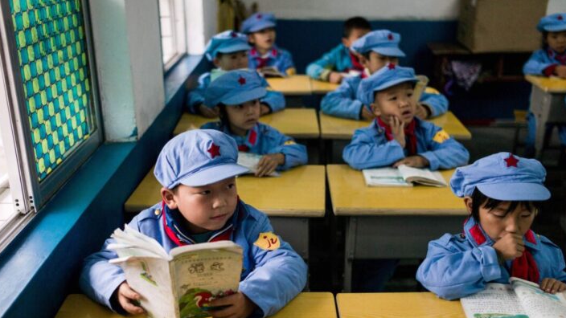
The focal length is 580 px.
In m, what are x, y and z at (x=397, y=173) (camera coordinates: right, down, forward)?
(0.52, 0.06, 2.65)

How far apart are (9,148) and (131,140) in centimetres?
81

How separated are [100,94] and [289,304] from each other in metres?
1.29

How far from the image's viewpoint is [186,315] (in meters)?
1.52

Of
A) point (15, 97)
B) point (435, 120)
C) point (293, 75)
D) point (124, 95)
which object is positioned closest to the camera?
point (15, 97)

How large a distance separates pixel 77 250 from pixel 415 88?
178 cm

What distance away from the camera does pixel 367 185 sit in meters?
2.54

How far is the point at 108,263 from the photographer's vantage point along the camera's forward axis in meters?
1.74

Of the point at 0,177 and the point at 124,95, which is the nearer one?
the point at 0,177

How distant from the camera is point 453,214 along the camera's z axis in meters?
2.29

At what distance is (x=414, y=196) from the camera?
2.42 metres

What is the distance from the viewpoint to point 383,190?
2.49 meters

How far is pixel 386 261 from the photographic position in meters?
2.68

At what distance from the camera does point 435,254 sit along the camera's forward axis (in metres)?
1.80

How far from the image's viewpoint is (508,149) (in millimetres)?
5253

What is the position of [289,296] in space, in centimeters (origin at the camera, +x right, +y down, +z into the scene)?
(2, 40, 167)

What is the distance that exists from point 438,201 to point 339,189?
413mm

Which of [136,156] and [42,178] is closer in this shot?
[42,178]

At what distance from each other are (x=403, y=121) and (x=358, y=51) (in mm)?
1271

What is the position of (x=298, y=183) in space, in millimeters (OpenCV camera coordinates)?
(69, 108, 2567)

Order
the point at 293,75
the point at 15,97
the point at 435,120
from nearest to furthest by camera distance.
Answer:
the point at 15,97 → the point at 435,120 → the point at 293,75

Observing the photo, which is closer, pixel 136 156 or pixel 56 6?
pixel 56 6

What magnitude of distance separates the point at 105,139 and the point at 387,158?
1.26m
